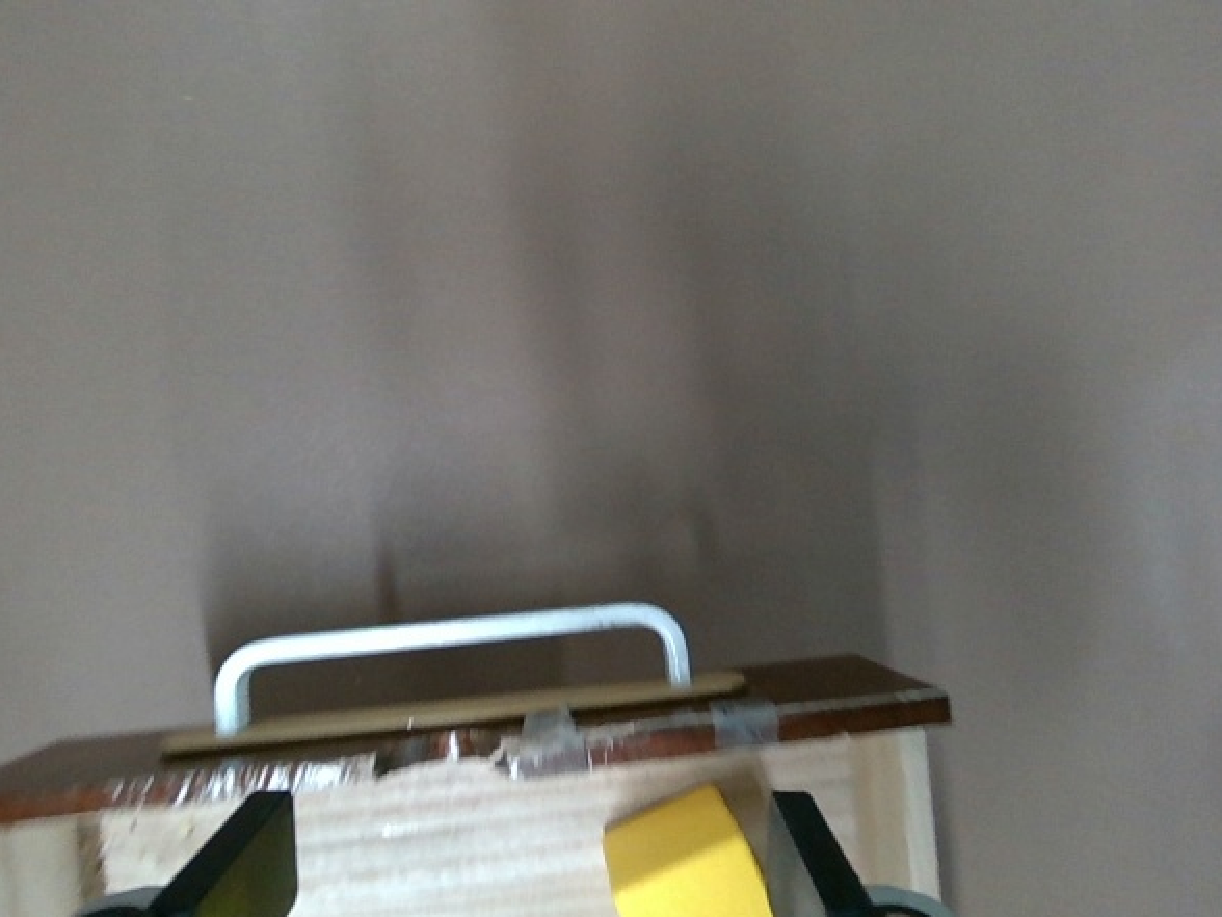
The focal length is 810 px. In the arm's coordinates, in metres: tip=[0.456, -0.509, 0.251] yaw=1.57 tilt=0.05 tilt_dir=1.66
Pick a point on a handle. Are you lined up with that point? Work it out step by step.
Handle: pixel (524, 624)
Where the gripper would land: (539, 624)
Error right in the picture ≈ -0.007 m
Error up in the picture ≈ -0.001 m
Picture right, in the arm's axes = (cos(yaw), sin(yaw)) = (cos(1.57), sin(1.57)) = (0.001, 1.000)
Picture up, in the arm's axes = (-sin(yaw), cos(yaw)) = (-1.000, 0.001)
Move = error right × picture right + error up × picture up = -0.007 × (0.001, 1.000) + (-0.001) × (-1.000, 0.001) = (0.001, -0.007) m
Target = tip + move = (0.456, -0.509) + (0.001, -0.007) = (0.457, -0.516) m
Length of the move = √(0.001² + (-0.007)²) = 0.007 m
Lined up (within 0.02 m)? 0.007 < 0.02, so yes
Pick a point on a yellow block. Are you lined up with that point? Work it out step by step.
Yellow block: pixel (686, 882)
Where the gripper would land: (539, 624)
Error right in the picture ≈ 0.048 m
Error up in the picture ≈ -0.077 m
Picture right, in the arm's axes = (cos(yaw), sin(yaw)) = (cos(1.57), sin(1.57)) = (0.001, 1.000)
Picture up, in the arm's axes = (-sin(yaw), cos(yaw)) = (-1.000, 0.001)
Move = error right × picture right + error up × picture up = 0.048 × (0.001, 1.000) + (-0.077) × (-1.000, 0.001) = (0.077, 0.048) m
Target = tip + move = (0.456, -0.509) + (0.077, 0.048) = (0.533, -0.461) m
Length of the move = √(0.077² + 0.048²) = 0.091 m
Lined up (within 0.02 m)? 0.091 ≥ 0.02, so no
